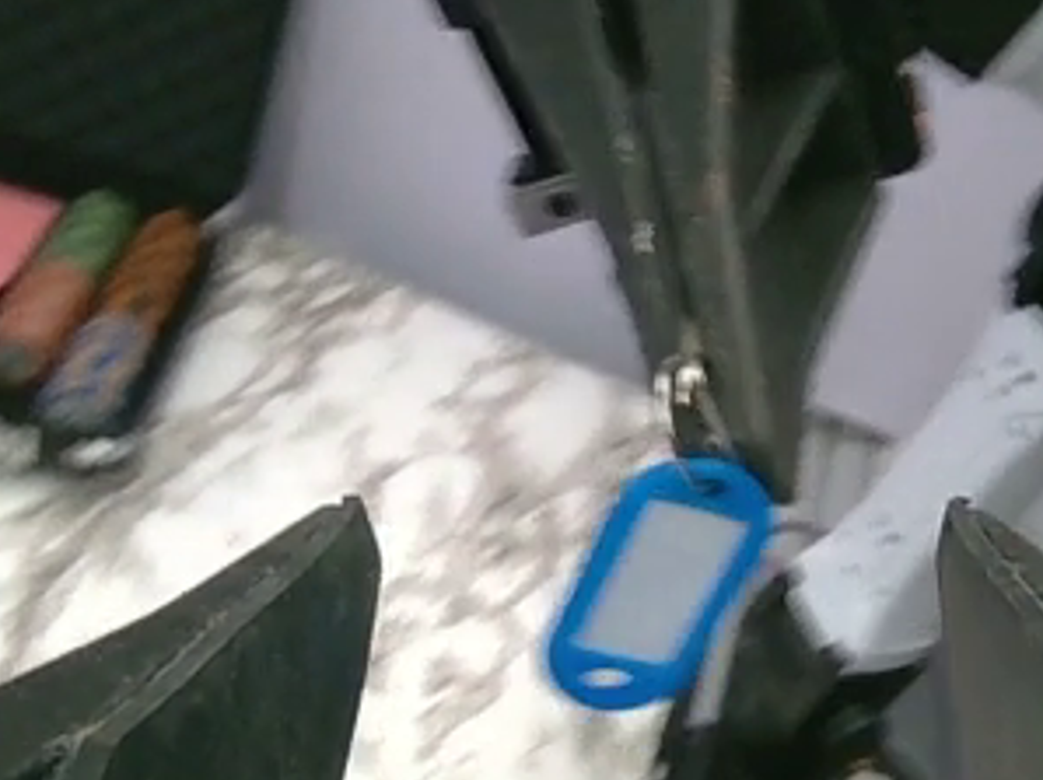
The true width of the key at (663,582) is 0.8 in.
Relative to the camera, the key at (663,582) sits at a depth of 7.4 in.
